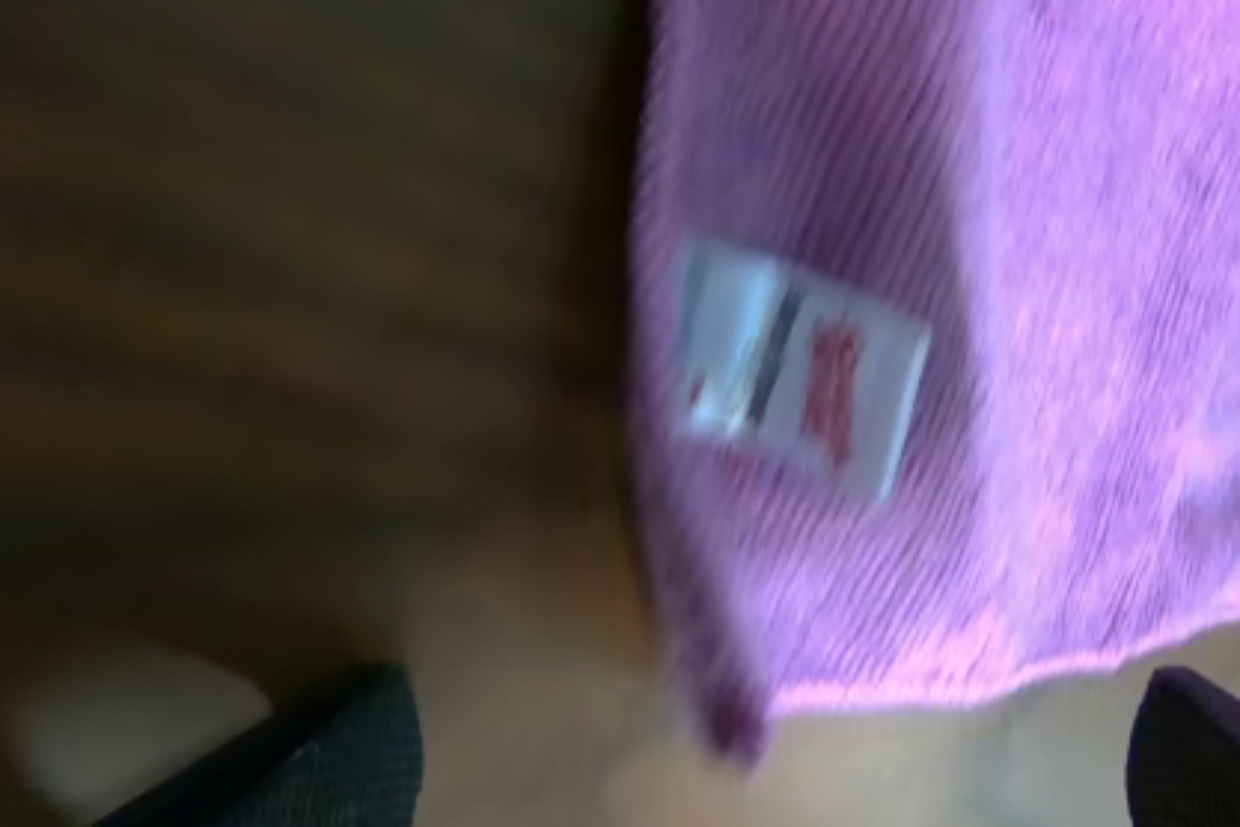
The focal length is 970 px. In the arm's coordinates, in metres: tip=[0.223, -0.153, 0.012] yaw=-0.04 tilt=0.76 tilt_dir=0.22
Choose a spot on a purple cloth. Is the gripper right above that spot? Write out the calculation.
Purple cloth: pixel (1086, 75)
Going straight down, the gripper lands at: (606, 614)
Offset right in the picture ≈ 0.087 m
Offset up in the picture ≈ 0.063 m
Picture right, in the arm's axes = (cos(yaw), sin(yaw)) = (cos(-0.04), sin(-0.04)) = (0.999, -0.040)
Picture up, in the arm's axes = (-sin(yaw), cos(yaw)) = (0.040, 0.999)
Move = offset right * picture right + offset up * picture up = 0.087 * (0.999, -0.040) + 0.063 * (0.040, 0.999) = (0.089, 0.059) m
New position = tip + move = (0.223, -0.153) + (0.089, 0.059) = (0.312, -0.094) m
Length of the move = sqrt(0.089^2 + 0.059^2) = 0.107 m
Lined up (within 0.02 m)? 0.107 >= 0.02, so no
